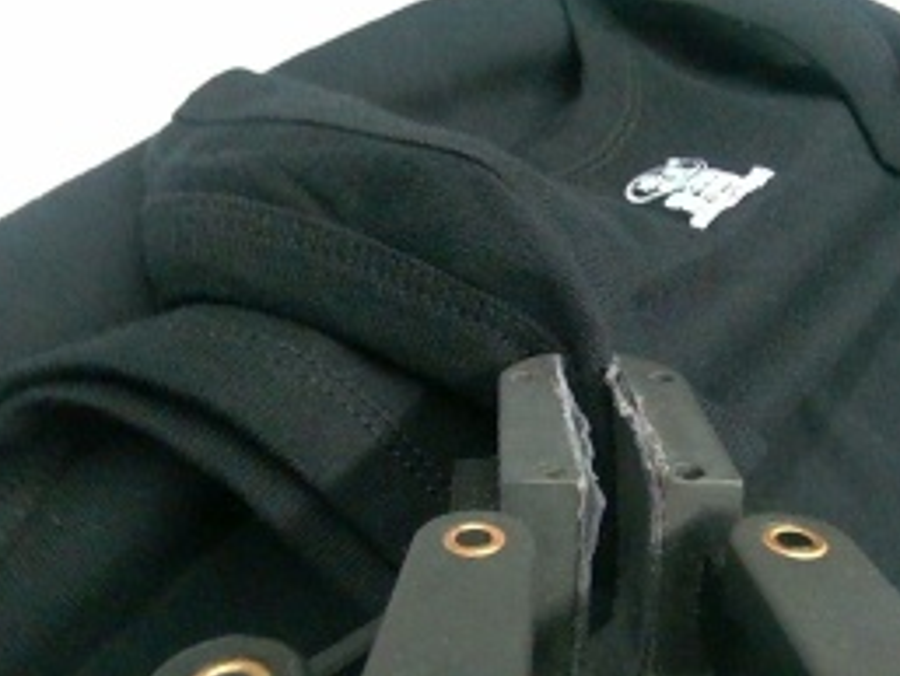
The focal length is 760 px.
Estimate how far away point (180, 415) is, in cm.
9.9
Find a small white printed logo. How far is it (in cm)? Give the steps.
Position in the image: (698, 183)
Edges: (629, 186), (743, 199)
Size in pixels = sqrt((743 - 629)^2 + (199 - 186)^2) = 115 px
Actual size: about 2.7 cm
Depth = focal length * actual size / size in pixels = 760 * 2.7 / 115 = 17.8 cm
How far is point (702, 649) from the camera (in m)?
0.079
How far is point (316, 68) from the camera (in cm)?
17.4
